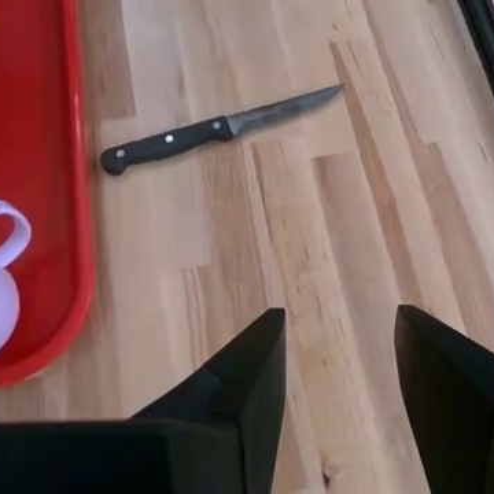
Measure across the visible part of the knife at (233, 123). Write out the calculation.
Real size: about 20.9 cm
Endpoints: (101, 165), (340, 91)
Size in the image = sqrt((340 - 101)^2 + (165 - 91)^2) = 250 px
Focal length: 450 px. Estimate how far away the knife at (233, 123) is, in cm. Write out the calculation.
Depth = focal length * real size / size in the image = 450 * 20.9 / 250 = 37.6 cm
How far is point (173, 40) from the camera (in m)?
0.395
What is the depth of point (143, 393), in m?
0.310
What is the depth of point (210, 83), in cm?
38.6
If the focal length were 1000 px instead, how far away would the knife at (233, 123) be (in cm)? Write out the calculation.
Depth = focal length * real size / size in the image = 1000 * 20.9 / 250 = 83.6 cm
